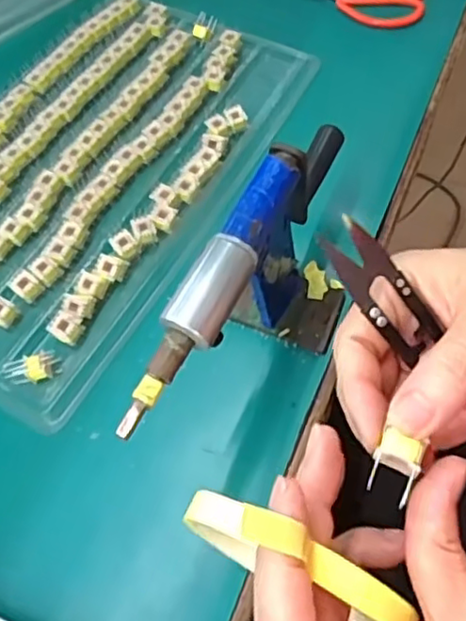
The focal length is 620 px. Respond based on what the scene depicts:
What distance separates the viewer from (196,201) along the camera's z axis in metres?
0.428

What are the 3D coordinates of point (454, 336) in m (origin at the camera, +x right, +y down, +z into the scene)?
(0.081, 0.008, 0.227)

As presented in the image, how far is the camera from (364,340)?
25.8cm

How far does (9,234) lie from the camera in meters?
0.423

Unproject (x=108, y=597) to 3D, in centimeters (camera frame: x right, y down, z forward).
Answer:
(-5.8, 13.5, 35.0)

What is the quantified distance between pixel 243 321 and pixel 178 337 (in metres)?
0.131

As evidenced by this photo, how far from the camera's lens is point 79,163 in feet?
1.446

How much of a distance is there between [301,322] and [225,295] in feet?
0.408

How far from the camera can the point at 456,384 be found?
222 mm

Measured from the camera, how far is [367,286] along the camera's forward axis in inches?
9.83

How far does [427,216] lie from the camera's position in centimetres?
116.8

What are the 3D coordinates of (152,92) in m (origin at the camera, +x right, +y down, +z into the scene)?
(-0.064, -0.172, 0.470)

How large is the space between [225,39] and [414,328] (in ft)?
1.042

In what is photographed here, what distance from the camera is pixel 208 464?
1.213ft

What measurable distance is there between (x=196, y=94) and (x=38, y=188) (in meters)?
0.132

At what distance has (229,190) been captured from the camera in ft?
1.440
